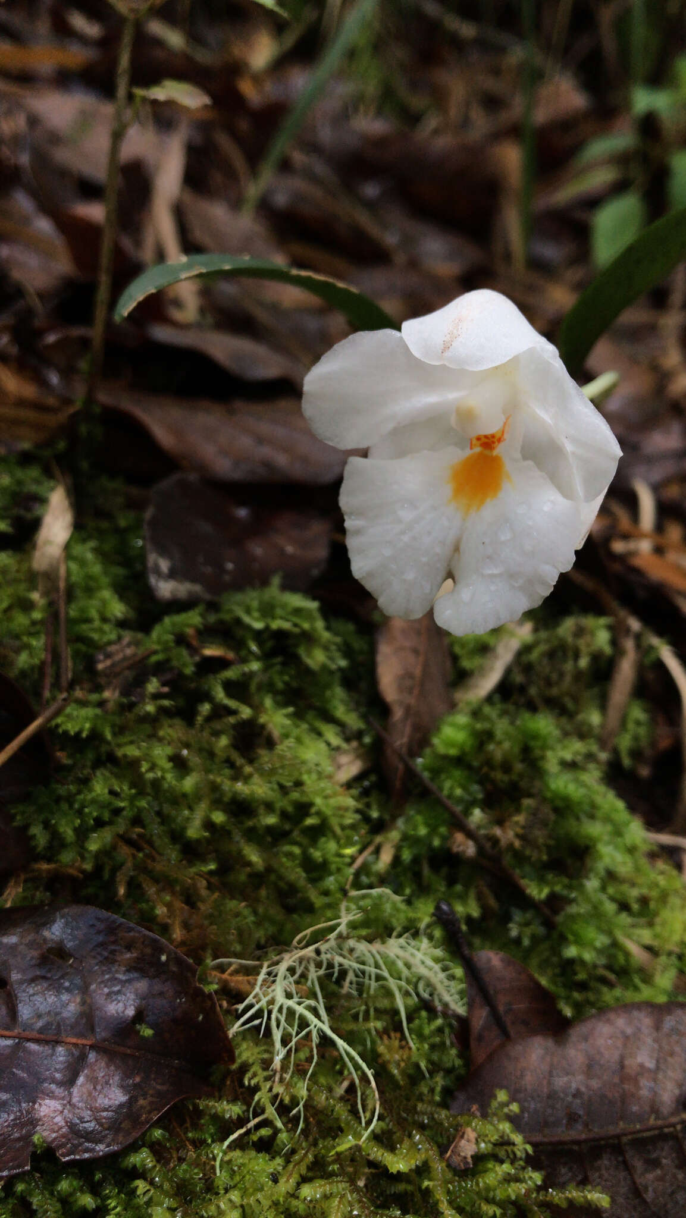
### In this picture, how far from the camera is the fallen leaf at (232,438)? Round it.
approx. 0.21 meters

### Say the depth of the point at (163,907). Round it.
approx. 0.15 meters

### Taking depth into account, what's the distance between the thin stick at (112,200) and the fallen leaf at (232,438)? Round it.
approx. 0.05 meters

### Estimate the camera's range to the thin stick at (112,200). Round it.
approx. 0.18 meters

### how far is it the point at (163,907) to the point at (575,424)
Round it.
approx. 0.10 meters

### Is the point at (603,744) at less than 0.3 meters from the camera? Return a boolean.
true

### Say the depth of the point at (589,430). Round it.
approx. 0.15 meters

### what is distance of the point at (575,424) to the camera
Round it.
approx. 0.15 meters

